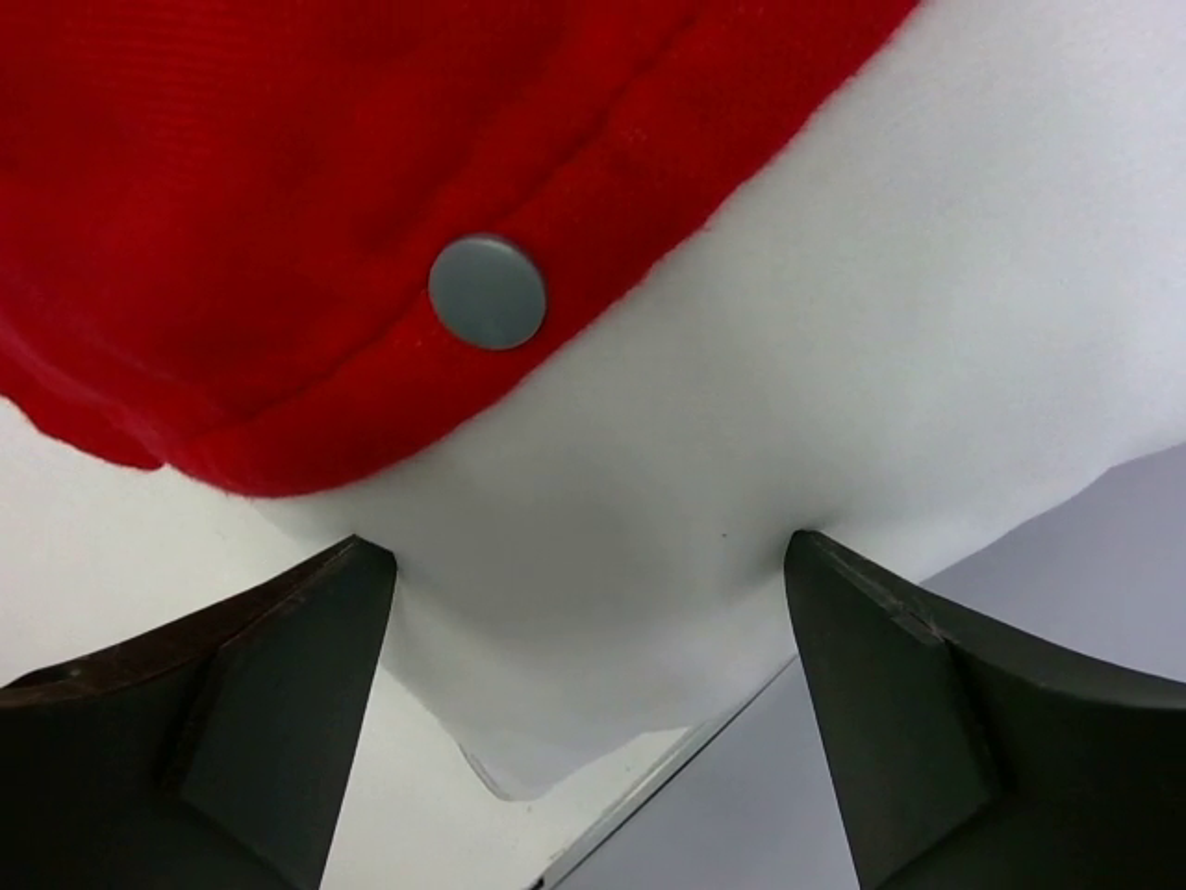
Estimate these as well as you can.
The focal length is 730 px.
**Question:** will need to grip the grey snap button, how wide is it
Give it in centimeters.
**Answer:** 1.7 centimeters.

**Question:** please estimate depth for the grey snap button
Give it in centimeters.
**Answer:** 10.6 centimeters.

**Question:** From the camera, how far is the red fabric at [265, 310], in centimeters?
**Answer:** 10.9 centimeters.

